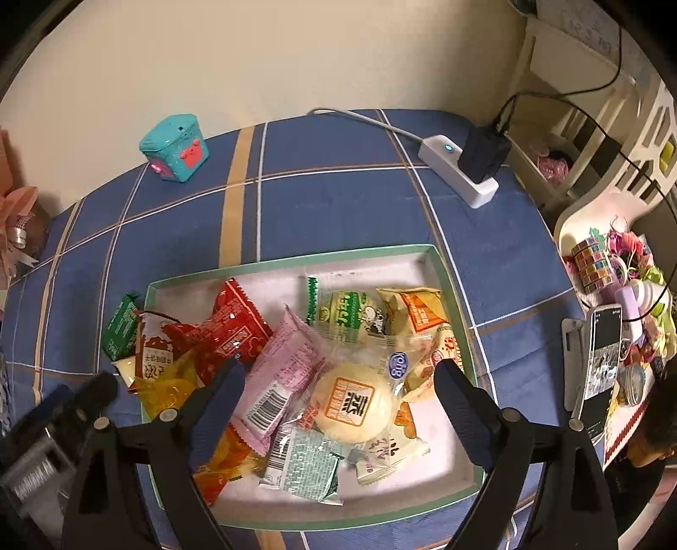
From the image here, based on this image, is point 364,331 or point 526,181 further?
point 526,181

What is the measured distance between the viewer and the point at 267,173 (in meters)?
0.306

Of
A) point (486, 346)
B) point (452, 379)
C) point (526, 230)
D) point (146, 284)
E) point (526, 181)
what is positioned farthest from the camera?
point (526, 181)

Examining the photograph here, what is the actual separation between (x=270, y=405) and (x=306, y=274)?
0.420ft

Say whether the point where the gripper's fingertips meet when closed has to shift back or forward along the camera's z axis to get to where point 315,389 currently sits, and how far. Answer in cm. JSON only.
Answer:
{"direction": "forward", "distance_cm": 3.6}

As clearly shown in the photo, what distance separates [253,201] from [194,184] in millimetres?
115

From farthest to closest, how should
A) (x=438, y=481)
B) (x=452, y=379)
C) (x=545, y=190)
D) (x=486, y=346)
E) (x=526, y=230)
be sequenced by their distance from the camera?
(x=545, y=190) > (x=526, y=230) > (x=486, y=346) > (x=438, y=481) > (x=452, y=379)

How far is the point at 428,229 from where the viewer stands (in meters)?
0.271

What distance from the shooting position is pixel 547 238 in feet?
0.893

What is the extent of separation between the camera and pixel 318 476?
6.19 inches

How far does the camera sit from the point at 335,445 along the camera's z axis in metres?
0.166

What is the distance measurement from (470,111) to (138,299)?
2.091 feet

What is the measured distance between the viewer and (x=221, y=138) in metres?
0.354

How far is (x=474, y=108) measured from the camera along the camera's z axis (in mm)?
370

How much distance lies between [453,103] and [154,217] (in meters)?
0.550

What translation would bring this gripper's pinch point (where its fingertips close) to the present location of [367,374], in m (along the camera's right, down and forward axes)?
(0.017, 0.013, 0.021)

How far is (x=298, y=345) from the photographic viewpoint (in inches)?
7.21

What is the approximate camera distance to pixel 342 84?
32.4 centimetres

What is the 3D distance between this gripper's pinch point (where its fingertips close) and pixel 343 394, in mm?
33

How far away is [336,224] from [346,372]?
0.171 meters

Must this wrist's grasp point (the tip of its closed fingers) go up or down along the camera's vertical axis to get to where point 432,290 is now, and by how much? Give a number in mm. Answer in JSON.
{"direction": "up", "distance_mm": 37}

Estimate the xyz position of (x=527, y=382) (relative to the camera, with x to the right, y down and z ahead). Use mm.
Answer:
(196, 94, 203)

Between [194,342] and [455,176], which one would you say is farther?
[455,176]

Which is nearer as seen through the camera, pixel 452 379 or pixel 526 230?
pixel 452 379

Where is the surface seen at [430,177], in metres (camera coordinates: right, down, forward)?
(0.122, -0.150, 0.304)

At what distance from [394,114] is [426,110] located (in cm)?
7.6

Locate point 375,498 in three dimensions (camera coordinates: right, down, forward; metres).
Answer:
(0.033, 0.178, 0.169)
